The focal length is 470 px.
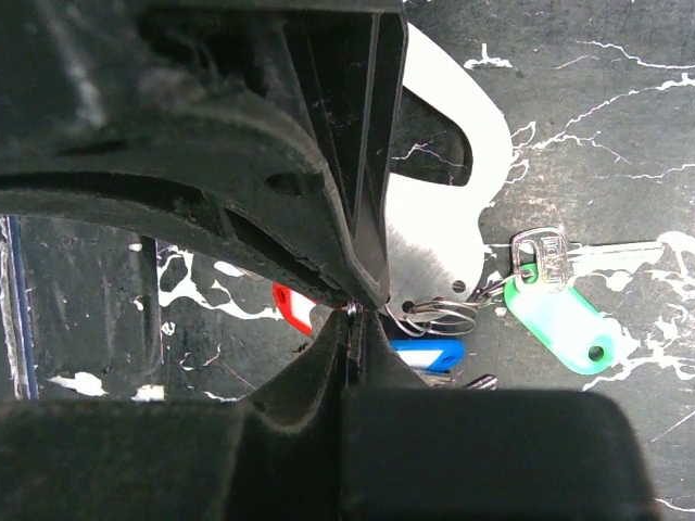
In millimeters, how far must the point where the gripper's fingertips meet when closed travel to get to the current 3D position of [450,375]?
57

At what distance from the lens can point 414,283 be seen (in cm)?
15.7

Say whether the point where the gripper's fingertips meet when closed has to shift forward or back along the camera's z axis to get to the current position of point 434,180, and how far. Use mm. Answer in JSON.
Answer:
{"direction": "forward", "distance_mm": 24}

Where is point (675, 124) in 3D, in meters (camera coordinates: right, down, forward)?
(0.111, -0.046, 0.152)

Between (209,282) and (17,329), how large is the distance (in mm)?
103

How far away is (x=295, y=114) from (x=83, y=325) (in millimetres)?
206

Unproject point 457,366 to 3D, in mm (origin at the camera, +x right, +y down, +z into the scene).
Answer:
(44, 42, 185)

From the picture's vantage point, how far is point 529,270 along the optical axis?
6.74 inches

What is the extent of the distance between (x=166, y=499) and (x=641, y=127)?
0.178 meters

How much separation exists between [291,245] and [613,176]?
4.92 inches

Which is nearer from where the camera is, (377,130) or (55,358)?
(377,130)

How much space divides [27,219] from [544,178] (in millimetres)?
223

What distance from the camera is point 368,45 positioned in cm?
9.6

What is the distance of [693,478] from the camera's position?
172 mm

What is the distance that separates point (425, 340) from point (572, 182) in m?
0.077

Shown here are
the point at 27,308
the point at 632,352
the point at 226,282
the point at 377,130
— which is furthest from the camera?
the point at 27,308

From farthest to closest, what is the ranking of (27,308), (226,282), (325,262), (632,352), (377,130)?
(27,308)
(226,282)
(632,352)
(377,130)
(325,262)

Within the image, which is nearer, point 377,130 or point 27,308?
point 377,130

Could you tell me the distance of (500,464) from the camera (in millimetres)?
30

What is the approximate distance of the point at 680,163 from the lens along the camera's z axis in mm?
153

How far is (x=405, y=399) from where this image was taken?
33mm

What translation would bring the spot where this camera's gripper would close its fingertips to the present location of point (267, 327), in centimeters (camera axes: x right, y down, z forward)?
(-3.5, 0.9, 5.2)

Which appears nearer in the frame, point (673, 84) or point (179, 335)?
point (673, 84)

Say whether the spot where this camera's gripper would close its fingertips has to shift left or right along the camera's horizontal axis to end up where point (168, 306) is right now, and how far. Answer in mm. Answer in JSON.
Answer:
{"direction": "left", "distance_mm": 79}

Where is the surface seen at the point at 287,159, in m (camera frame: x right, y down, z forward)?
(-0.008, -0.014, 0.064)

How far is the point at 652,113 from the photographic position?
0.153 metres

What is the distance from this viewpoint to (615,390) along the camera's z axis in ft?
0.566
